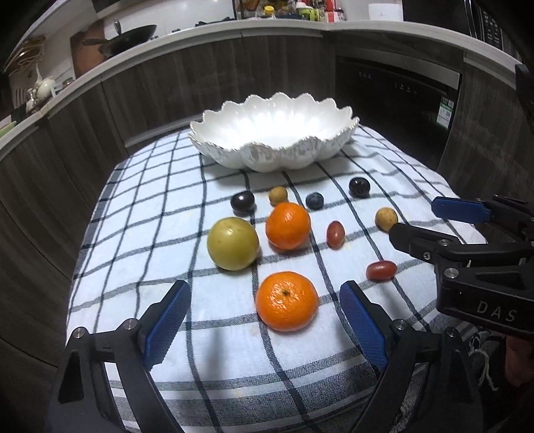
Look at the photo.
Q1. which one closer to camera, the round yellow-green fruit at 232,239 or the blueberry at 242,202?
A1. round yellow-green fruit

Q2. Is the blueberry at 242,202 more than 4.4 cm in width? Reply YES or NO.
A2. NO

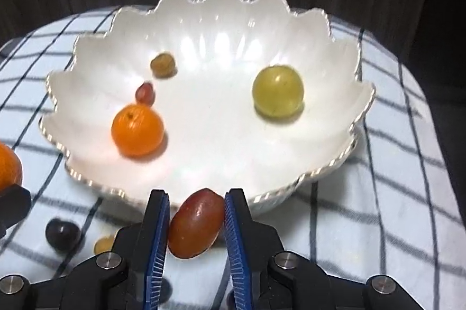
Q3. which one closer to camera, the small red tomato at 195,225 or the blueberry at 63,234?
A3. small red tomato

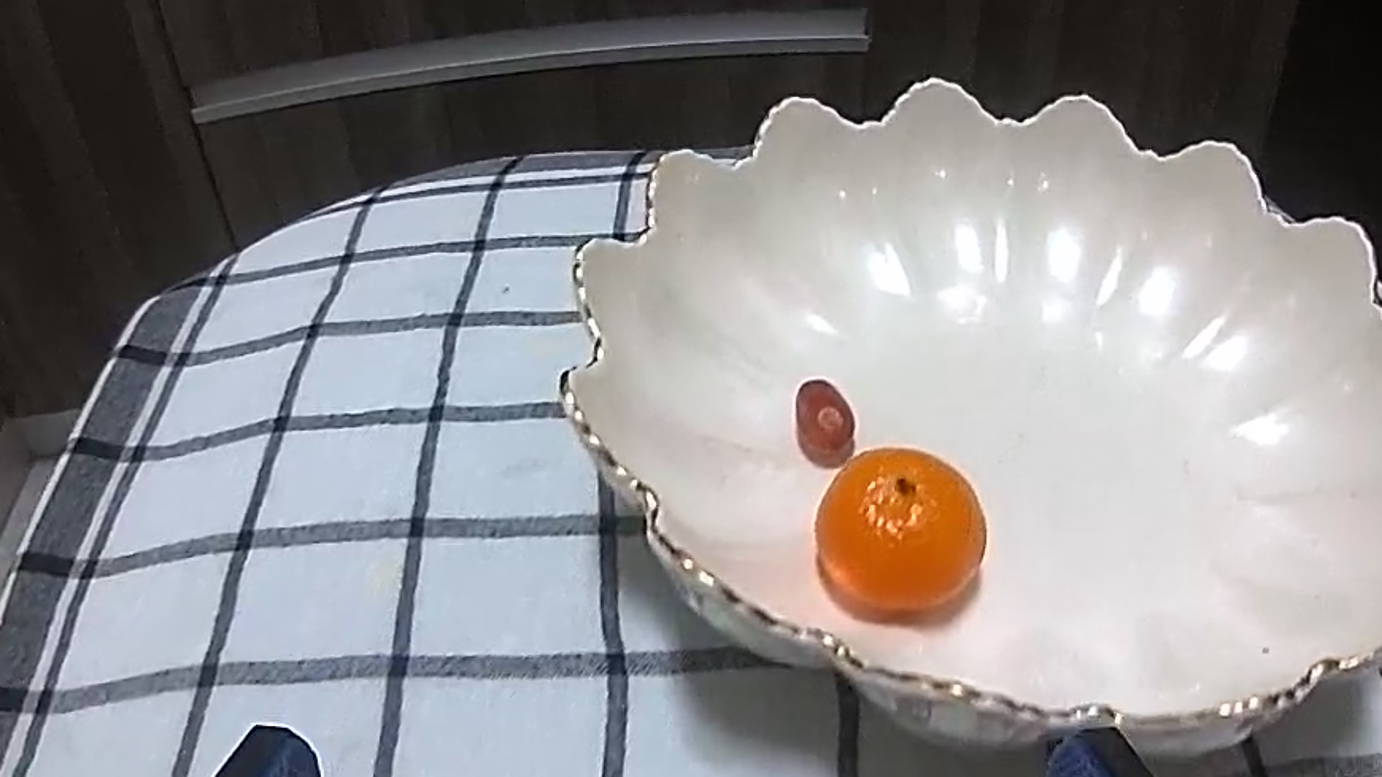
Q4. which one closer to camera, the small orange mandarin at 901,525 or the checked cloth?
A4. small orange mandarin

